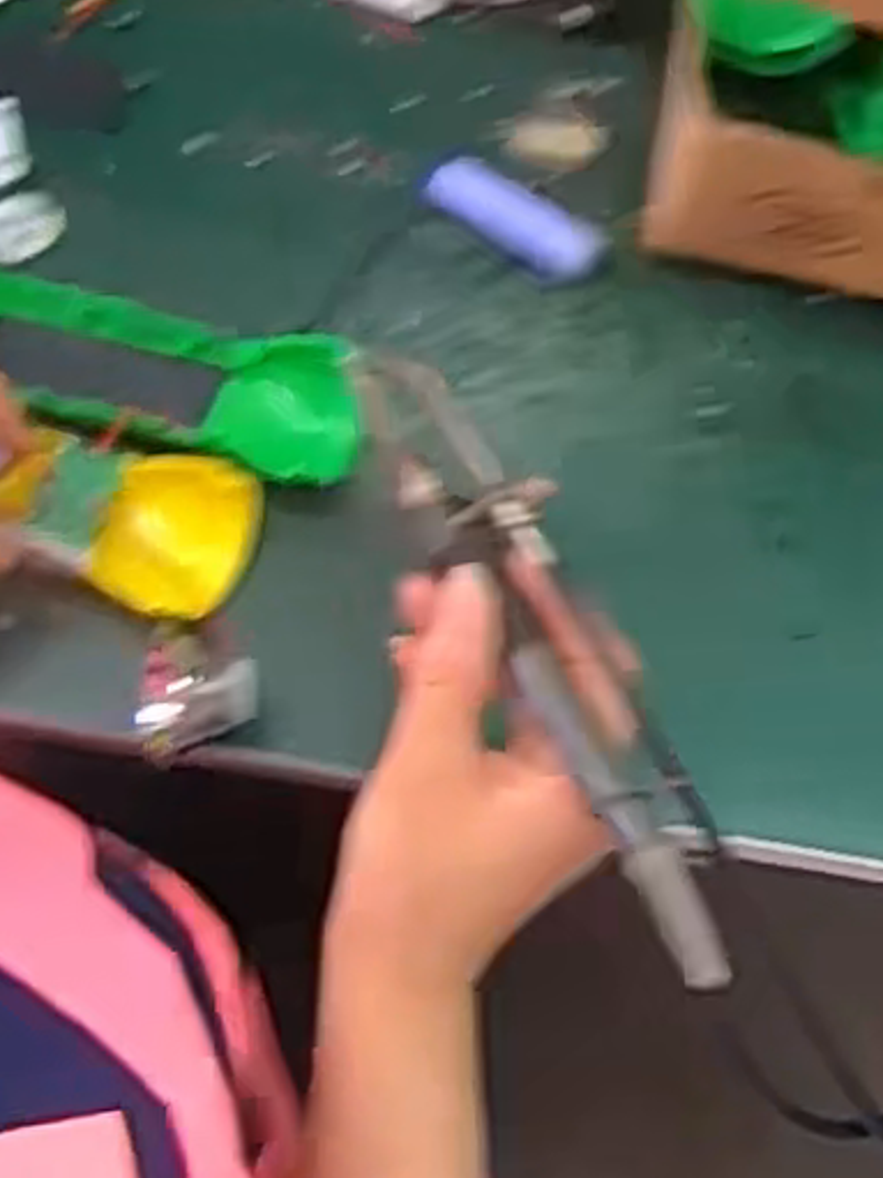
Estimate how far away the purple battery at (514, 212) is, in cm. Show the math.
Edges: (435, 168), (597, 267)
Real size across the view ≈ 7.1 cm
Size in the image = √((597 - 435)² + (267 - 168)²) = 190 px
Focal length ≈ 1540 px
Distance = focal length × real size / size in the image = 1540 × 7.1 / 190 = 57.5 cm
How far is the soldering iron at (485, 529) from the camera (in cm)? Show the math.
Edges: (354, 356), (733, 980)
Real size across the view ≈ 19.3 cm
Size in the image = √((733 - 354)² + (980 - 356)²) = 730 px
Distance = focal length × real size / size in the image = 1540 × 19.3 / 730 = 40.7 cm
